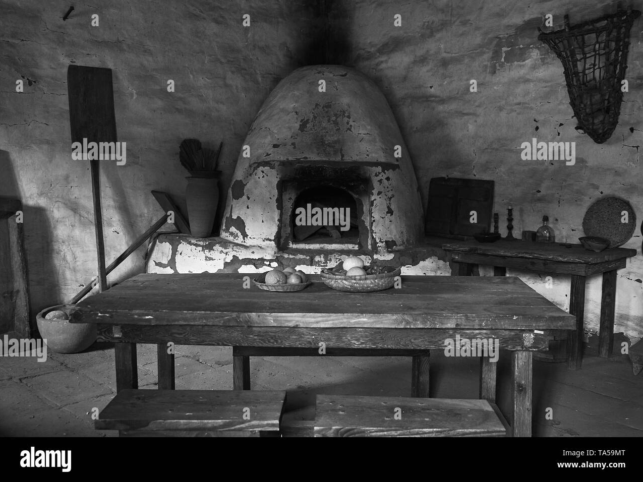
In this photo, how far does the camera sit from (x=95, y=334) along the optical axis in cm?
474

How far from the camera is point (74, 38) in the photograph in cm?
519

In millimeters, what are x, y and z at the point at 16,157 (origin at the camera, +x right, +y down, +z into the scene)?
(-2663, -734, 4932)

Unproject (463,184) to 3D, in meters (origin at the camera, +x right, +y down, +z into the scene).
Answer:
(1.48, -0.59, 5.87)

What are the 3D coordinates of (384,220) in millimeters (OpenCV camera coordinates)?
(611, -198, 5460)

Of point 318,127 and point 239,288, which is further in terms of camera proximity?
point 318,127

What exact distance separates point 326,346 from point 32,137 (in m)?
3.74

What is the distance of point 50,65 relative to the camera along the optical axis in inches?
199

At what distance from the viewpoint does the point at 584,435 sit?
3227 millimetres

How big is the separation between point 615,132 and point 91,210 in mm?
4728

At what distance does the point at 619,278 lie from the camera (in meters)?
4.76

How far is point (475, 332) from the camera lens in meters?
2.55

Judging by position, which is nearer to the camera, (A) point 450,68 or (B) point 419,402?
(B) point 419,402

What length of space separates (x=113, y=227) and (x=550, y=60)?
4.41m

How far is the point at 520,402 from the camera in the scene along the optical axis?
269cm

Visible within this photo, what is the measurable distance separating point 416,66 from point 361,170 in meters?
1.54

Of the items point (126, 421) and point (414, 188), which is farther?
point (414, 188)

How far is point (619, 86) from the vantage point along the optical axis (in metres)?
4.59

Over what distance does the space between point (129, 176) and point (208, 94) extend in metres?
1.27

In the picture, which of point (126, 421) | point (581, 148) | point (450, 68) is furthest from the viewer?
point (450, 68)

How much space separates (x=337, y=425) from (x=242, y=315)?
2.11 feet

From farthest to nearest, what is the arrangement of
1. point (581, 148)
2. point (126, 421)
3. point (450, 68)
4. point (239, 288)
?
point (450, 68)
point (581, 148)
point (239, 288)
point (126, 421)

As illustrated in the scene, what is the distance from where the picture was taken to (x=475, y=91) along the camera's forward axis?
5664 millimetres
